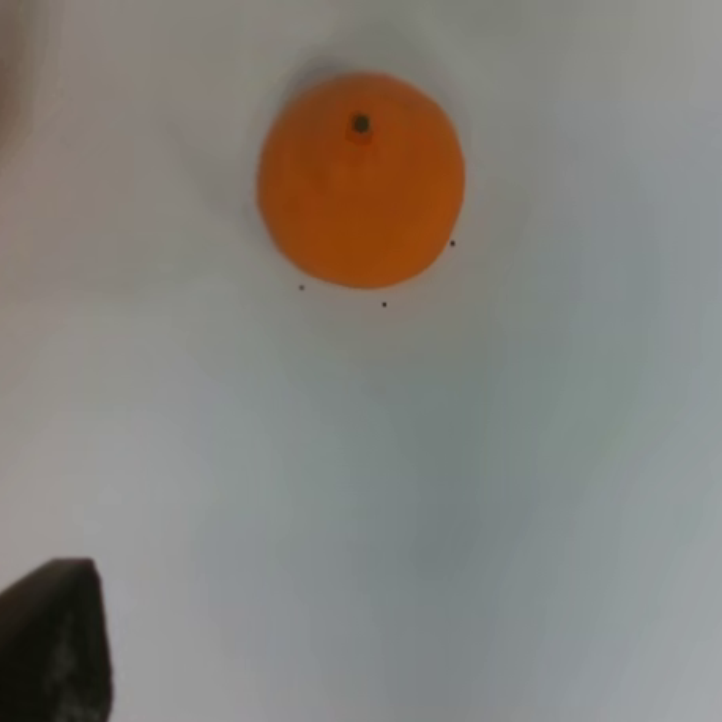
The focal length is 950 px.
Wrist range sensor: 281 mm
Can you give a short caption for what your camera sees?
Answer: Round orange object on pale surface
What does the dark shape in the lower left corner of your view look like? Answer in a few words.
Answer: Probably a gripper finger
How far across, left or right, is the orange at 361,177 from the jaws? Answer in a sentence.
Answer: Seen from the wrist camera, the orange at 361,177 is offset from the fingertips by 2.9 centimeters to the left.
Project the fingertip-to-orange at 361,177 vector onto the approach axis: how long is it? Answer in a sentence.
Answer: Depth-wise, along the approach, the orange at 361,177 lies in front of the fingers by 23.6 centimeters.
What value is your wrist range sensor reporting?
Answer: 281 mm
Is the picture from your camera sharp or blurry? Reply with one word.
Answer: Blurry
